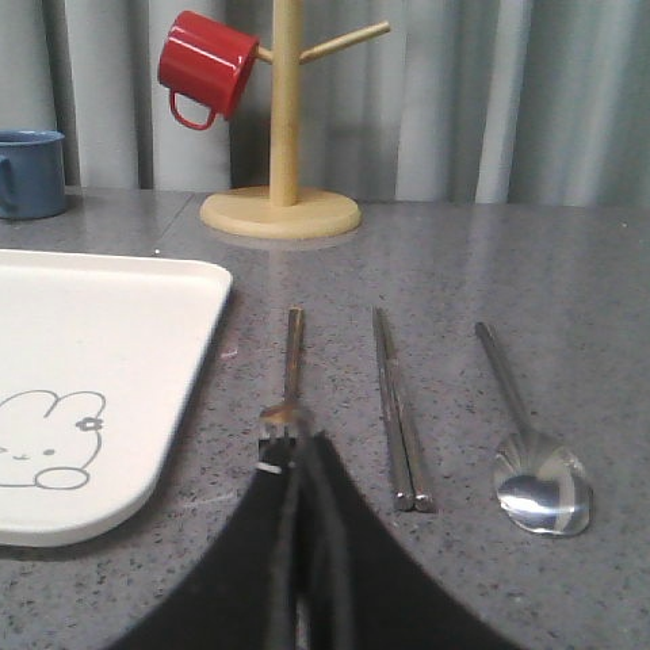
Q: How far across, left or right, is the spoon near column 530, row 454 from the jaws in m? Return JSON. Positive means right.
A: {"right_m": 0.098}
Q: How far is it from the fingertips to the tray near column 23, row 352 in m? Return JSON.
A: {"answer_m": 0.276}
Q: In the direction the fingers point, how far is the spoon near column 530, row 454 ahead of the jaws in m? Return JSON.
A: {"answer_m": 0.146}
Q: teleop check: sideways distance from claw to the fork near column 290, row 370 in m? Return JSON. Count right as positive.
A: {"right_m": -0.003}
